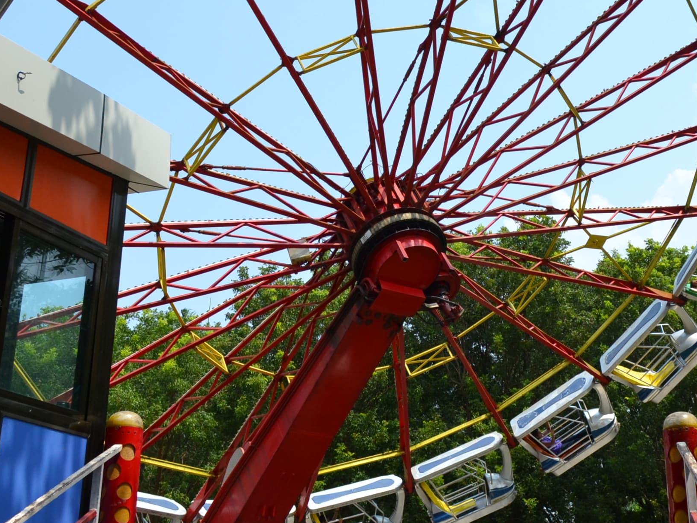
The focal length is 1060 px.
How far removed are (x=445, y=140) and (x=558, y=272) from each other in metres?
2.98

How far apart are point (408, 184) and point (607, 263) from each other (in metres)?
14.1

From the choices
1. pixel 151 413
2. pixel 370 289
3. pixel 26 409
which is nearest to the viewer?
pixel 26 409

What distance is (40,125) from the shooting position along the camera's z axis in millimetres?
6403

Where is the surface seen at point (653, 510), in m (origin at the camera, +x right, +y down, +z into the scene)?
(9.20, 7.52, 31.84)

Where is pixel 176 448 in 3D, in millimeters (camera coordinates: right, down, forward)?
(-4950, 5426, 32389)

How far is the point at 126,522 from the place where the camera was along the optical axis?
20.9ft

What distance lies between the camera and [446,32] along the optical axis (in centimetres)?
1097

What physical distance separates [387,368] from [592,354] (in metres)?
6.79

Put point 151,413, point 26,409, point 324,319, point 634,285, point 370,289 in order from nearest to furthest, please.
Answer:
point 26,409
point 370,289
point 634,285
point 324,319
point 151,413

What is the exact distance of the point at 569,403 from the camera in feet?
51.7

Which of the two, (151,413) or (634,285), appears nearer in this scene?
(634,285)

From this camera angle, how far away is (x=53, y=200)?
22.0ft

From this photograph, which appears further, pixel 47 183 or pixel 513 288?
pixel 513 288

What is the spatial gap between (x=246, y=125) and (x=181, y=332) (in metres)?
3.38

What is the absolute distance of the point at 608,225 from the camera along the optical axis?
1302cm

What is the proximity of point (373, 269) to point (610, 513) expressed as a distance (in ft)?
70.9

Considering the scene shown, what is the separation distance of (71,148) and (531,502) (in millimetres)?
24298

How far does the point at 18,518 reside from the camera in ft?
16.4

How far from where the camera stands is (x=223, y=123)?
1128 centimetres

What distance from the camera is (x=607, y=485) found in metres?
30.5

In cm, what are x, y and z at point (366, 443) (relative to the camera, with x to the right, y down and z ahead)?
(54, 498, 2978)

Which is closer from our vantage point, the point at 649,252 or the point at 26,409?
the point at 26,409
